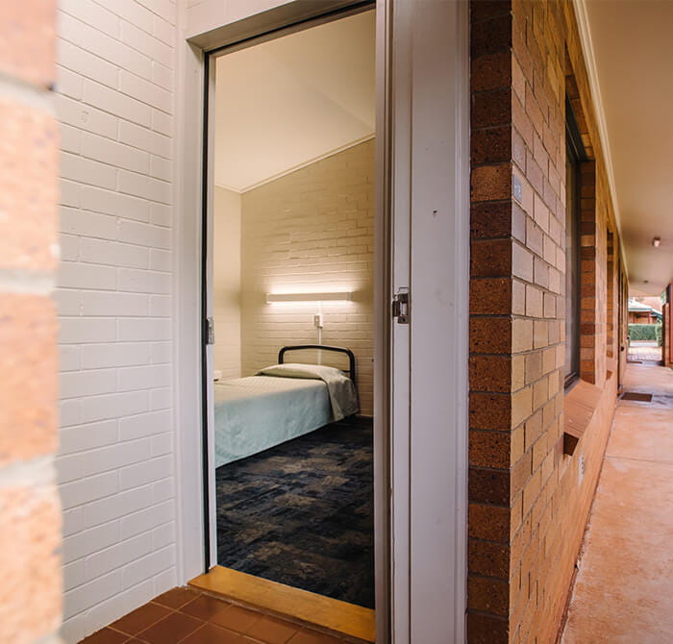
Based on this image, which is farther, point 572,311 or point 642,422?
point 642,422

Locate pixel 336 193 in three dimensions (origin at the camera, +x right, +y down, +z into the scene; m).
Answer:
(0.01, -1.54, 5.87)

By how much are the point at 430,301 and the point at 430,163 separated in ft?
1.05

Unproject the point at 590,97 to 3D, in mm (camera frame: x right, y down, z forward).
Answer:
(1496, -1321, 2887)

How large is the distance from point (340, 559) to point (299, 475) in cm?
131

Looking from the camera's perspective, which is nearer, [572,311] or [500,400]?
[500,400]

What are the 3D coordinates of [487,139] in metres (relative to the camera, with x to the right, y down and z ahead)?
(0.34, -0.41, 1.11)

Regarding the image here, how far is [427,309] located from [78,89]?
4.41ft

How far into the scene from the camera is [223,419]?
143 inches

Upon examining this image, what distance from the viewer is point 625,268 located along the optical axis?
1036 cm

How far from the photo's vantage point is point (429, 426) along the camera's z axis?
1.16 m

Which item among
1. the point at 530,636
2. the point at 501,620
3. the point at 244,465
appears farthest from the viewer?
the point at 244,465

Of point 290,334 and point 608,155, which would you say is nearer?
point 608,155

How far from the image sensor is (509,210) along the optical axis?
1085 millimetres

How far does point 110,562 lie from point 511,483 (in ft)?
4.47

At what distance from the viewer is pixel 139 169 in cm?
177

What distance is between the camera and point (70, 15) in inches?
61.2

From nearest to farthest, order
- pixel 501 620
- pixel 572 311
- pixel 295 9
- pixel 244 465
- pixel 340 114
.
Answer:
pixel 501 620 → pixel 295 9 → pixel 572 311 → pixel 244 465 → pixel 340 114

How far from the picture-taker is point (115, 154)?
1696 mm

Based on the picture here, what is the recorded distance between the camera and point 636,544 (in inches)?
94.7

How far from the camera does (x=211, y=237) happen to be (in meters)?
2.02

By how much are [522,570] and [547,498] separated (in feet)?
1.20

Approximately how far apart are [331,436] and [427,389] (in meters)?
3.65
